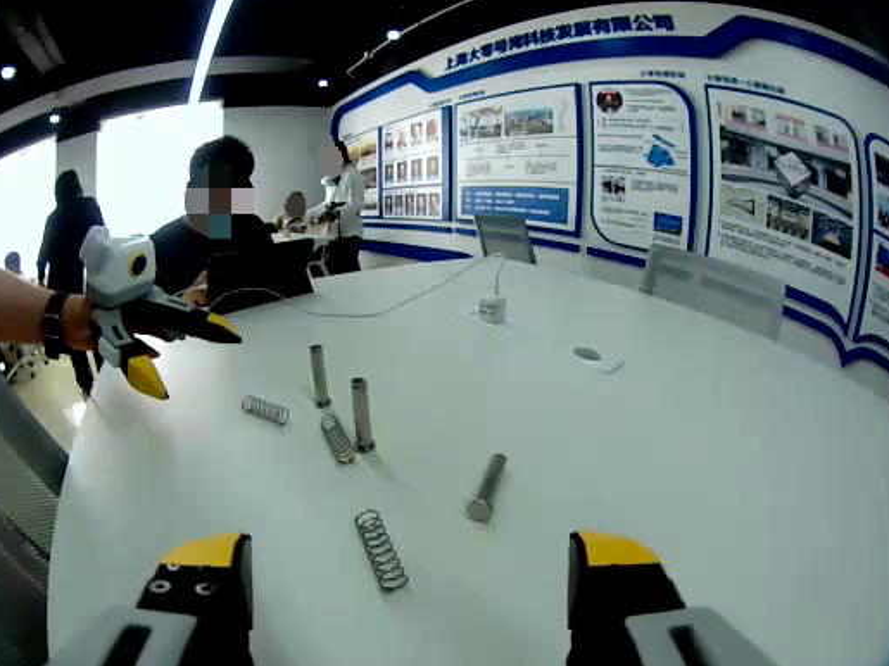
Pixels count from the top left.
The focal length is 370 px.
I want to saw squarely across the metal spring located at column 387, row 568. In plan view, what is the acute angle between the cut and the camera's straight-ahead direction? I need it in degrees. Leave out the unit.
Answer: 63
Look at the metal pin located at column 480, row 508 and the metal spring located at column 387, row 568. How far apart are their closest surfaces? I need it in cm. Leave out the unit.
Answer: 4.9
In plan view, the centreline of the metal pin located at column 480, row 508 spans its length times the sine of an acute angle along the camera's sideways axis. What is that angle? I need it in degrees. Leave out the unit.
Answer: 16
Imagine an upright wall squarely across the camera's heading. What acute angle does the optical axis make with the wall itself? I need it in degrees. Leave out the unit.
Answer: 71
